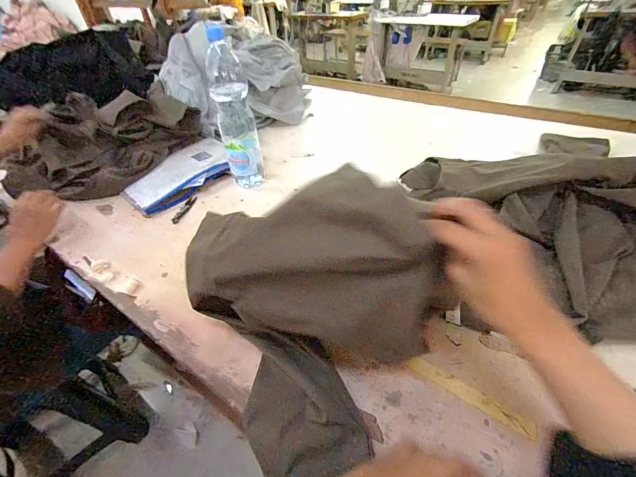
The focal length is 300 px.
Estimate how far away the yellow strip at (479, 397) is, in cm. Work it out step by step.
Opposite edges: (409, 361), (537, 434)
True size ≈ 18.9 cm
Apparent size = √((537 − 409)² + (434 − 361)²) = 147 px
Depth = focal length × true size / apparent size = 300 × 18.9 / 147 = 38.6 cm
